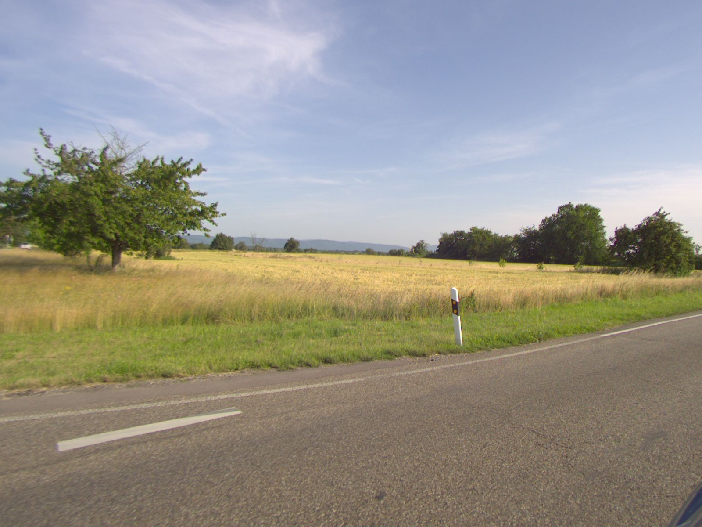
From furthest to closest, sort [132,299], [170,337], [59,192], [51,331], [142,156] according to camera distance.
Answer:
[142,156], [59,192], [132,299], [51,331], [170,337]

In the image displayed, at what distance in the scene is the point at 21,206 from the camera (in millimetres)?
22805

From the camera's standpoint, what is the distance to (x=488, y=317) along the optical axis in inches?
446

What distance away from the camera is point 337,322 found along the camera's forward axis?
1078 centimetres

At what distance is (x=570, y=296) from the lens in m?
15.1

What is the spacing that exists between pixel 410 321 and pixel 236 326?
169 inches

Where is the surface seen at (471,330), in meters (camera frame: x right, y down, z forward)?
(2.49, 1.34, 8.89)

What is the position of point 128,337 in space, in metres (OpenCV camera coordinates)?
(-4.66, 1.50, 9.39)

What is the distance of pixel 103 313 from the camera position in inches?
422

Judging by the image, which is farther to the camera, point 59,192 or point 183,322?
point 59,192

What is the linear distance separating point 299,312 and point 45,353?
555cm

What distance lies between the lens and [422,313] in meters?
12.2

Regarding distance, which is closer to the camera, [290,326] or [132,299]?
[290,326]

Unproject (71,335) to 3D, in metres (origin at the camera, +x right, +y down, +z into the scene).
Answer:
(-6.00, 1.49, 9.68)

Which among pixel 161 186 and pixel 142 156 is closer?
pixel 161 186

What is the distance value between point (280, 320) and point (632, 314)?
9309mm

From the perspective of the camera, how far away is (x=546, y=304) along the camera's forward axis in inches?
534

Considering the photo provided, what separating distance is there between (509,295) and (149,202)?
19.2 metres

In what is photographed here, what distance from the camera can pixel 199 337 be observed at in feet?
30.5

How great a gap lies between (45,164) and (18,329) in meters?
18.9

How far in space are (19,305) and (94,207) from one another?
1160 cm

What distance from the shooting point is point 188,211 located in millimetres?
26429

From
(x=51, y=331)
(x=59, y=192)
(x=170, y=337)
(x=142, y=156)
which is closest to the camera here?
(x=170, y=337)
